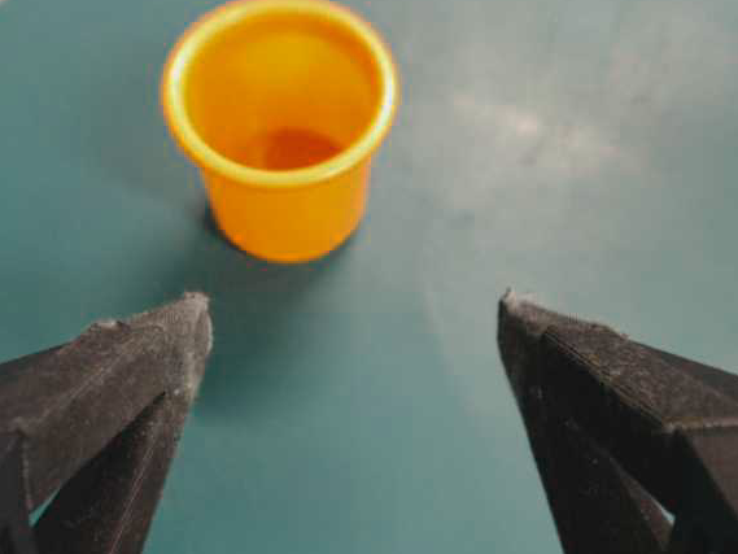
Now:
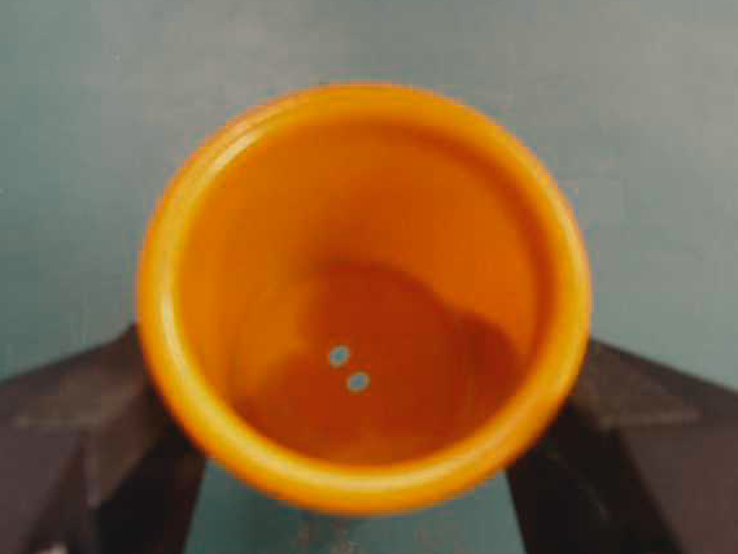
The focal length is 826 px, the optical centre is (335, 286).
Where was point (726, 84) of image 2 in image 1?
out of view
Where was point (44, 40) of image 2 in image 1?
out of view
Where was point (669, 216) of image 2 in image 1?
out of view
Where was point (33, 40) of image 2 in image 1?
out of view
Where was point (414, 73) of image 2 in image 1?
out of view
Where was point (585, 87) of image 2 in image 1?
out of view
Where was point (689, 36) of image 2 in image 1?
out of view
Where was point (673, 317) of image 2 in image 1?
out of view
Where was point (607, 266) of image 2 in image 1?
out of view
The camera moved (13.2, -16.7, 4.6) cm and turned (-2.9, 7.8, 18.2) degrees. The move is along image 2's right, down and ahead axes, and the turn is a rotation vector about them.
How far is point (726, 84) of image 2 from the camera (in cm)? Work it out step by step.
Same point in image 1: out of view, so can't triangulate
Estimated depth ≈ 29.5 cm
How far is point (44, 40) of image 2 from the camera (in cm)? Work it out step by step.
Same point in image 1: out of view, so can't triangulate
Estimated depth ≈ 29.8 cm
